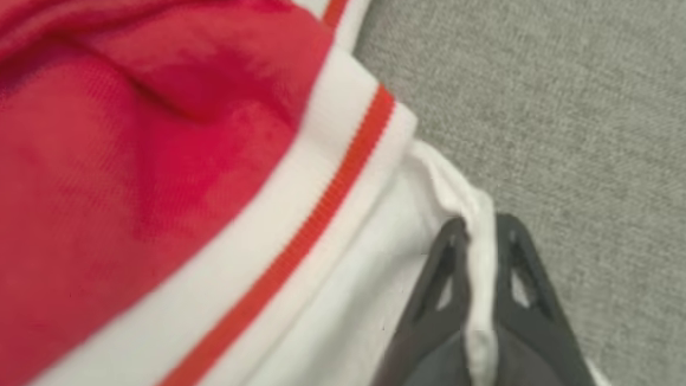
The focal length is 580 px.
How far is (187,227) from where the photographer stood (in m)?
0.09

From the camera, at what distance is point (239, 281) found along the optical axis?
0.275ft

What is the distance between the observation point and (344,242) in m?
0.09

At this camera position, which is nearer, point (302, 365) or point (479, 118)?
point (302, 365)

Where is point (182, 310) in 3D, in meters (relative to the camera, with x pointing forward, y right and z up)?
(0.081, -0.020, -0.015)

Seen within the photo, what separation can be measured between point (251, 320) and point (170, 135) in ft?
0.10

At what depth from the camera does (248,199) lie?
0.09m

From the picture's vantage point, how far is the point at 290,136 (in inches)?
3.58

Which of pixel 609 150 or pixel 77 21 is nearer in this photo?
pixel 77 21

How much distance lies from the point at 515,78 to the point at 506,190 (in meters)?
0.03

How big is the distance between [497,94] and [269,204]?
0.06 metres

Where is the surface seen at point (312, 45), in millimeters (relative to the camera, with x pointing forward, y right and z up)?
(91, -4, 22)

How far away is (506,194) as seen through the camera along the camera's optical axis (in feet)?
0.35

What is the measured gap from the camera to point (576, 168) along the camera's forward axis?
0.11 meters

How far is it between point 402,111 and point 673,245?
5.9 centimetres

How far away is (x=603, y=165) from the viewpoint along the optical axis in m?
0.11

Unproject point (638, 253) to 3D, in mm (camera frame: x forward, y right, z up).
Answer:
(101, 55, -12)

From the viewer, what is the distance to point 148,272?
8.2cm

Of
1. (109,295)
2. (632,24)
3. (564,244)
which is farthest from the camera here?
(632,24)

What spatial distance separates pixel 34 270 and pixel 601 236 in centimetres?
8.8

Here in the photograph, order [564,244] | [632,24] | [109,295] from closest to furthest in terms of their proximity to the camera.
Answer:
[109,295], [564,244], [632,24]

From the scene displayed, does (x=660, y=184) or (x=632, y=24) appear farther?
(x=632, y=24)

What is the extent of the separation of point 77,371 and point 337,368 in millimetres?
33
